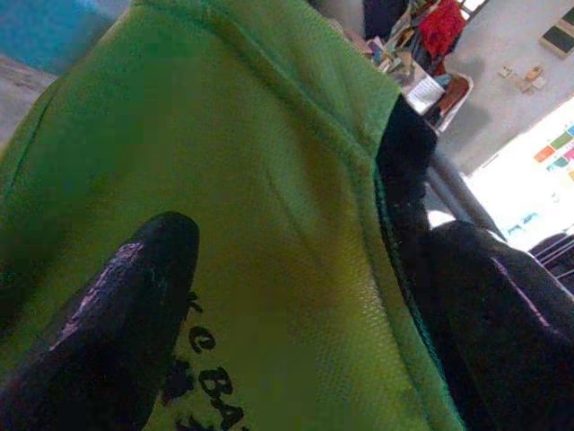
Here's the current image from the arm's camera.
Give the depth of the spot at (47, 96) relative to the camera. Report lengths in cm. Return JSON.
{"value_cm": 12.4}
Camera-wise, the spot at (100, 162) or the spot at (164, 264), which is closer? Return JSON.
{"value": "spot at (164, 264)"}
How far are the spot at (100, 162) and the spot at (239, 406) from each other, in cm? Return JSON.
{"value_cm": 9.4}
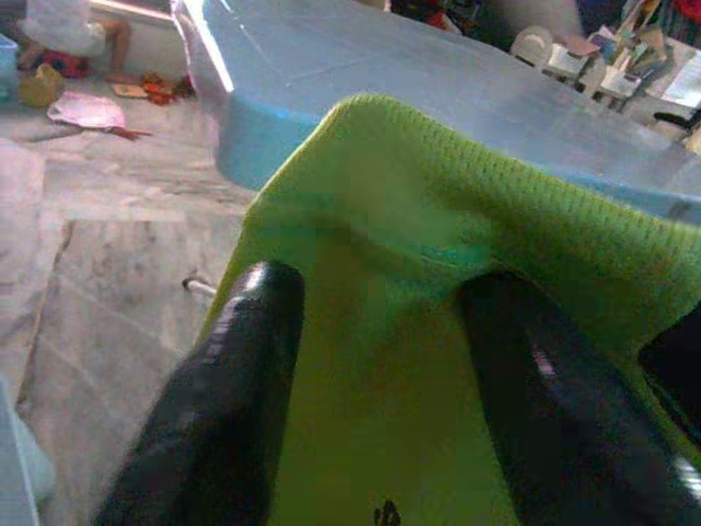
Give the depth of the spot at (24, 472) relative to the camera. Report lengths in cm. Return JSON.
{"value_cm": 47.9}
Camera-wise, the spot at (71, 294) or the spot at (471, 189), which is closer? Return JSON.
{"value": "spot at (471, 189)"}
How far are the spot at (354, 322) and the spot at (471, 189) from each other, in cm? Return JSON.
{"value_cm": 4.4}
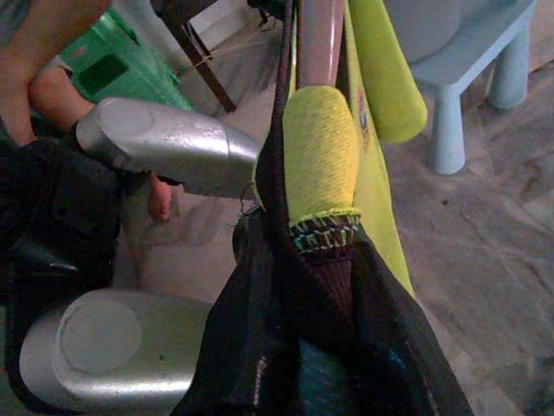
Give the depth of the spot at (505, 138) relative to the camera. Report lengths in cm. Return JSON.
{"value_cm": 91.7}
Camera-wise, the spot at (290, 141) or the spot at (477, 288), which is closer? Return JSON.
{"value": "spot at (290, 141)"}
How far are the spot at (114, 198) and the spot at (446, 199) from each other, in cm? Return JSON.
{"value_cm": 81.7}
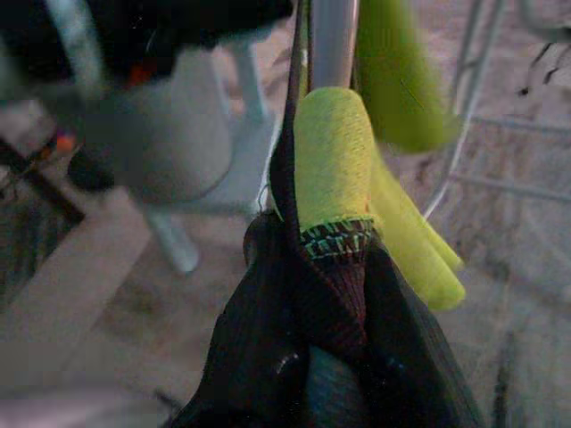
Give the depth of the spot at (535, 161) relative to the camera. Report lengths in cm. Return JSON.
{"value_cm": 99.3}
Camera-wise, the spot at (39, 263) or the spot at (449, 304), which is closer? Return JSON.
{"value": "spot at (449, 304)"}
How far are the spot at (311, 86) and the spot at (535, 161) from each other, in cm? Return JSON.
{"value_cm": 114.7}
